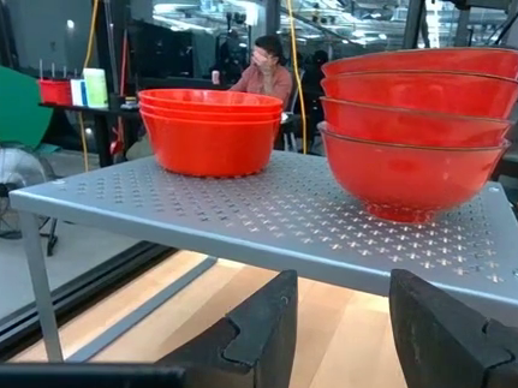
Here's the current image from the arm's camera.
- Can you measure the glossy red bowl located at [215, 149] to the plain red bowl located at [477, 95]? No need to be exact.
- 20 centimeters.
- Is the glossy red bowl located at [215, 149]'s width bigger than 9 centimeters? (yes/no)
- No.
- How long is the glossy red bowl located at [215, 149], measured along its longest visible side? No need to be exact.
- 10 centimeters.
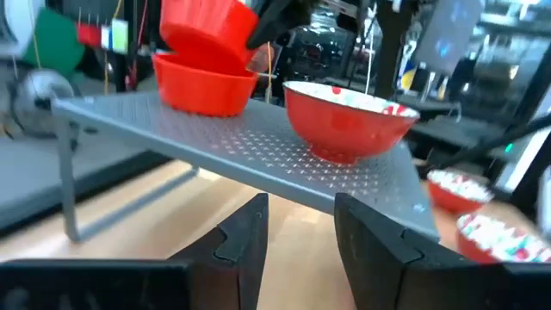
- Can you measure the plain red bowl located at [205, 89] to the mini bowl located at [492, 242]? No need to be exact.
- 47 centimeters.
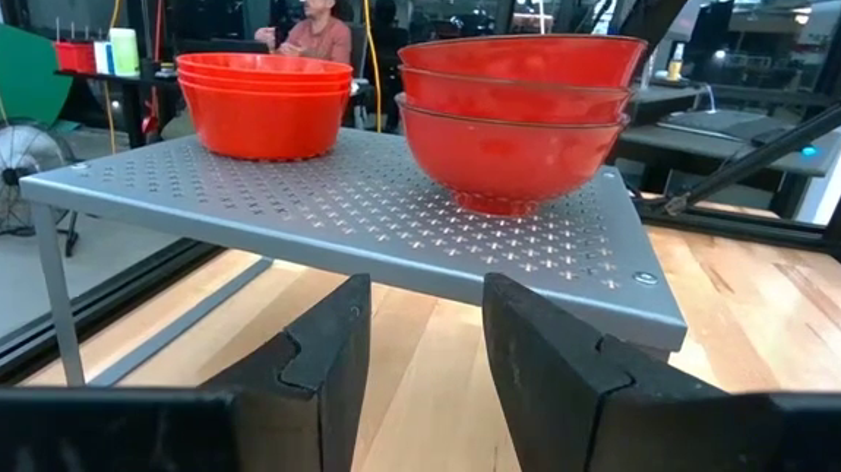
- Can you measure the glossy red bowl located at [193, 78] to the plain red bowl located at [563, 60]? No need to be exact.
- 23 centimeters.
